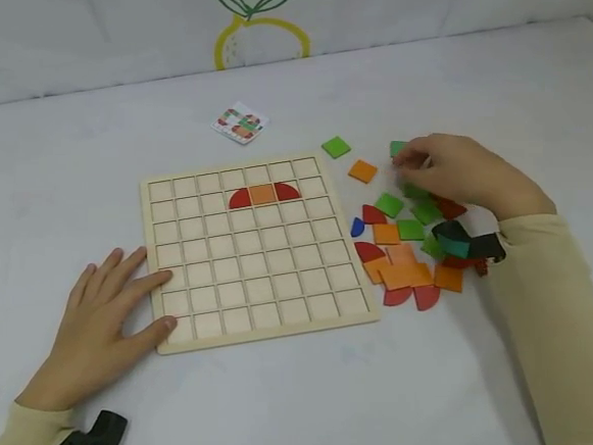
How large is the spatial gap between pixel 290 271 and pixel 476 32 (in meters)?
0.470

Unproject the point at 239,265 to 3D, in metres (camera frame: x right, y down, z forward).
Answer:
(-0.062, 0.051, 0.524)

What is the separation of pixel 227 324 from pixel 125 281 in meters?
0.116

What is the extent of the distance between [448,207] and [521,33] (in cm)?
34.3

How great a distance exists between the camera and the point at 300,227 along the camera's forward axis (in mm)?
547

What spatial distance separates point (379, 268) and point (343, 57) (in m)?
0.336

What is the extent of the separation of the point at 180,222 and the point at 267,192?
0.108 metres

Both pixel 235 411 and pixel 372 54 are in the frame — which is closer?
pixel 235 411

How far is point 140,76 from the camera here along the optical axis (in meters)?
0.600

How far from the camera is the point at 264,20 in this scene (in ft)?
1.812

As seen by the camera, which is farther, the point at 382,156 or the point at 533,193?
the point at 382,156

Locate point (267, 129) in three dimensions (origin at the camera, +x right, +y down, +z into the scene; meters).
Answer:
(-0.036, -0.130, 0.599)

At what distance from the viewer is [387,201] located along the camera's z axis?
22.24 inches

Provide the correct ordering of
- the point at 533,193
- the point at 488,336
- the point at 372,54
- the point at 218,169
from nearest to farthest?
the point at 533,193
the point at 488,336
the point at 218,169
the point at 372,54

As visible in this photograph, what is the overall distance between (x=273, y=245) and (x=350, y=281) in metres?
0.088

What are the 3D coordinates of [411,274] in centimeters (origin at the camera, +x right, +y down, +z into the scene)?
(11.5, 5.6, 53.5)

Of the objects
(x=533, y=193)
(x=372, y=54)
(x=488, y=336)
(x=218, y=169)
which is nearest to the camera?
(x=533, y=193)

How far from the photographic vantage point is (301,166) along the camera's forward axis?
58.0 centimetres

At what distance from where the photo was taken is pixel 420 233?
0.552m

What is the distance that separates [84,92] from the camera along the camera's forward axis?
0.597 m

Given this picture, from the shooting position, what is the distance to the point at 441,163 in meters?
0.476

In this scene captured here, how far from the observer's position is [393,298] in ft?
1.718
